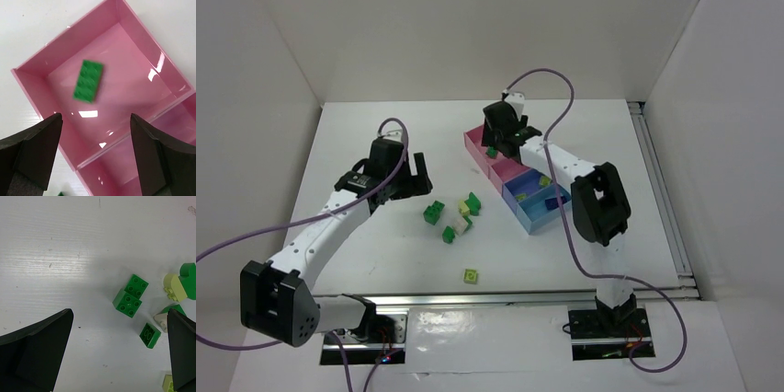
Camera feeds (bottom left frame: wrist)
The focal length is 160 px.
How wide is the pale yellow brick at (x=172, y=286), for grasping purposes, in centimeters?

3.2cm

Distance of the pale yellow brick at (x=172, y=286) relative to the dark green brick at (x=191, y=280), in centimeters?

3.7cm

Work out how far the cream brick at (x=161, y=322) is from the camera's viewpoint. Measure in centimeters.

28.9cm

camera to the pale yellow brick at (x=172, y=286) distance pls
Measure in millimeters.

277mm

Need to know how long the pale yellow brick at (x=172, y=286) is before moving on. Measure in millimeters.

54mm

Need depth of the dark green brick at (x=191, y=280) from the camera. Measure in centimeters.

28.1cm

